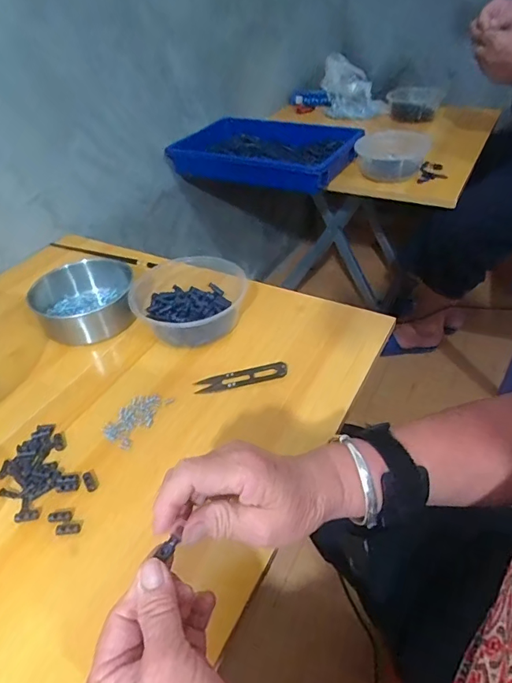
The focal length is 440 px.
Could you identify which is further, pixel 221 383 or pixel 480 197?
pixel 480 197

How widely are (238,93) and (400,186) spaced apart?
20.64 inches

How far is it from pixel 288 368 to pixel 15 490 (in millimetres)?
286

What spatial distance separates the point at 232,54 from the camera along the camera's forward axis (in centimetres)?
95.9

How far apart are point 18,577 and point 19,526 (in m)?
0.04

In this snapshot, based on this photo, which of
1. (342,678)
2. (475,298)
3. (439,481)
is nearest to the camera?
(439,481)

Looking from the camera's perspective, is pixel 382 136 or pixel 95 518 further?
pixel 382 136

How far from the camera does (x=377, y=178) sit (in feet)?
2.54

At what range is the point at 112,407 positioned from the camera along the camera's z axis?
0.46m

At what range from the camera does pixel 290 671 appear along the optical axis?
25.76 inches

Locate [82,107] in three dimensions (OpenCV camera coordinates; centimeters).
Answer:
(-26.6, -35.9, 68.0)

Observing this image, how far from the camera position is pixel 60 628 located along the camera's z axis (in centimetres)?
31.8

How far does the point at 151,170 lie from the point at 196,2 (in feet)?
1.11

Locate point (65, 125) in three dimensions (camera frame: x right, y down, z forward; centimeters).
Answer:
(-28.7, -32.6, 66.6)

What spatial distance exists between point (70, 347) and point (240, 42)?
765mm

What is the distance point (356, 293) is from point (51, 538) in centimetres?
99.9

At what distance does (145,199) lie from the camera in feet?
2.81

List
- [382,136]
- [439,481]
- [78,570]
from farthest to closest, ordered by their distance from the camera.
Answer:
1. [382,136]
2. [78,570]
3. [439,481]

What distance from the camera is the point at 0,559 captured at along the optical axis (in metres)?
0.35

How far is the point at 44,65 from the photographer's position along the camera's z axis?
1.999 feet

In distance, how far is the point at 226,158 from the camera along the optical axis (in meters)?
0.77

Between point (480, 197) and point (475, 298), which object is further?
point (475, 298)

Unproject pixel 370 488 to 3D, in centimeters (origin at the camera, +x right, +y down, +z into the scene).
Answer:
(7.5, 9.7, 29.1)
